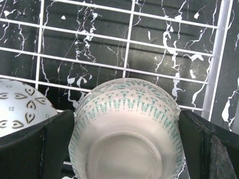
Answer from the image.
Prompt: How far from the camera would you say the leaf bowl at 9,105 is? Give it in centimetres.
Response: about 15 centimeters

Prompt: Is the target, the leaf bowl at 9,105, left or right of where the fingers are?
Response: left

